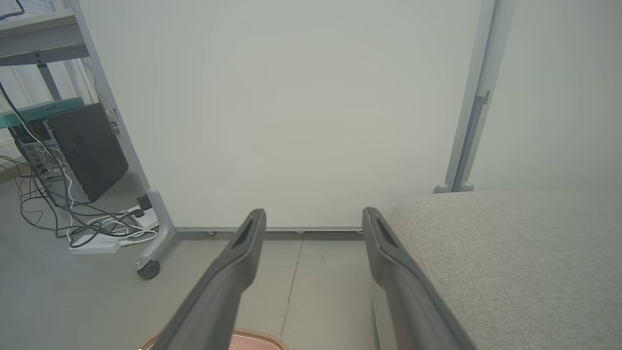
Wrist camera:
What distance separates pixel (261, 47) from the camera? approximately 57.7 centimeters
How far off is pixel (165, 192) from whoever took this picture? approximately 81.1 centimeters
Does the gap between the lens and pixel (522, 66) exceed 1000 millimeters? no
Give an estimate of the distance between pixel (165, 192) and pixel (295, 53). approximately 62.0 centimeters
